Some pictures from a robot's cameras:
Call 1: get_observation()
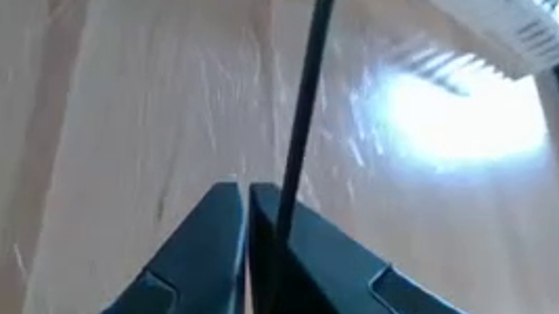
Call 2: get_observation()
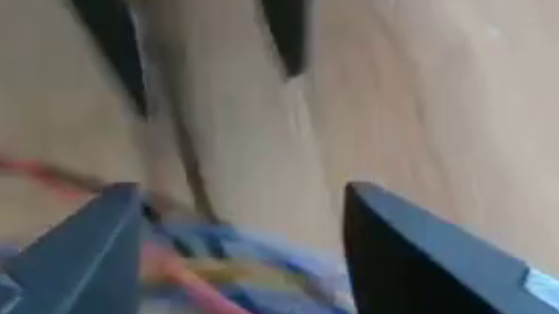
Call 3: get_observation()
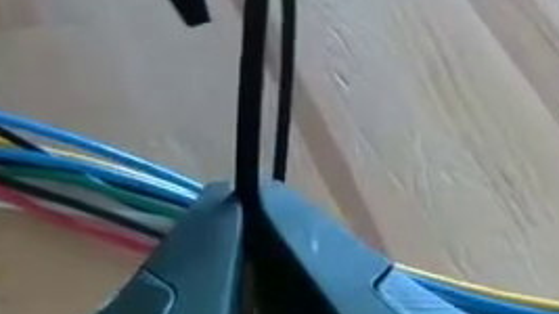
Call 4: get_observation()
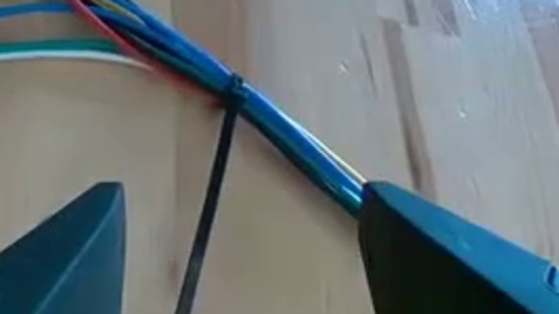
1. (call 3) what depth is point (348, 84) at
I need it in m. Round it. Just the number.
0.21
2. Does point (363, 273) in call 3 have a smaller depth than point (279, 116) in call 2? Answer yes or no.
Yes
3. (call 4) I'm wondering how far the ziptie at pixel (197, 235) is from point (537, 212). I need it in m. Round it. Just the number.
0.15
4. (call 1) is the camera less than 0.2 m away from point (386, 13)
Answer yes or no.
No
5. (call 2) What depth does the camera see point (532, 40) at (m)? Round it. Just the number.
0.19
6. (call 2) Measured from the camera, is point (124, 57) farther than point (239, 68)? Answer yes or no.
No
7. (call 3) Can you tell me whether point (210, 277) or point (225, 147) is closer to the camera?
point (210, 277)
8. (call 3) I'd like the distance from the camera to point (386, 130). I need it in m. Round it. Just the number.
0.21
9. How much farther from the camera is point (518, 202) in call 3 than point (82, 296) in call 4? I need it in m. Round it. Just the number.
0.14
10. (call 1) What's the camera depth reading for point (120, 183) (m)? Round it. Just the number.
0.19
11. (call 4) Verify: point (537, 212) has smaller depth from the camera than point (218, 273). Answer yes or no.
No
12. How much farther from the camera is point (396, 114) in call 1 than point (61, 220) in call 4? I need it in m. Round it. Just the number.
0.26
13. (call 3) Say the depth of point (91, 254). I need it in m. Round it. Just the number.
0.16
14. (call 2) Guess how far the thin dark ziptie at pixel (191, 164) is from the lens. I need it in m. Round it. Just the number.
0.17
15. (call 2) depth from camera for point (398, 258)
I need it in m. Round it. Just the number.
0.09
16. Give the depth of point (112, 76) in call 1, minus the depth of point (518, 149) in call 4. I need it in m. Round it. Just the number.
-0.08
